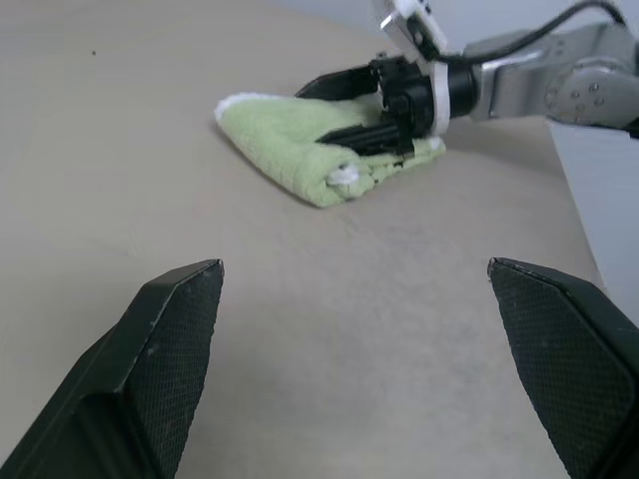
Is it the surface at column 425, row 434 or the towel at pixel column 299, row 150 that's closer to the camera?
surface at column 425, row 434
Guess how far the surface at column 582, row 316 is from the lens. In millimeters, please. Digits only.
67
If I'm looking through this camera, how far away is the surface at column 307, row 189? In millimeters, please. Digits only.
258
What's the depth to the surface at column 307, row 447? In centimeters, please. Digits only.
17.0
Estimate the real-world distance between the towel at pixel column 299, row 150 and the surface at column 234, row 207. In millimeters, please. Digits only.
58
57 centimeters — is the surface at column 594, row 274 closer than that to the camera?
yep
